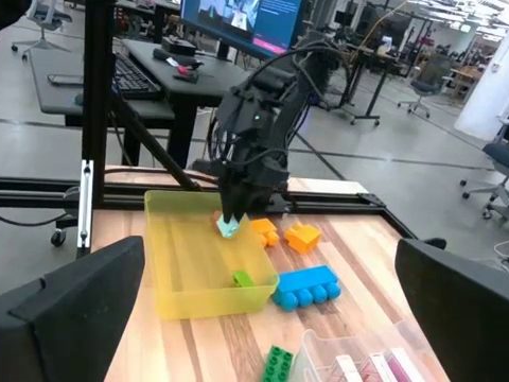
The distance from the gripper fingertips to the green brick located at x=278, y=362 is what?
41.1 centimeters
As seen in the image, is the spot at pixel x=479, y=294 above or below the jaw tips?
below
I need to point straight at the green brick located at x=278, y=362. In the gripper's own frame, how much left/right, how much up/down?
right by 4.1 centimeters, down by 32.0 centimeters
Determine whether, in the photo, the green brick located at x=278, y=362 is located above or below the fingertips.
below
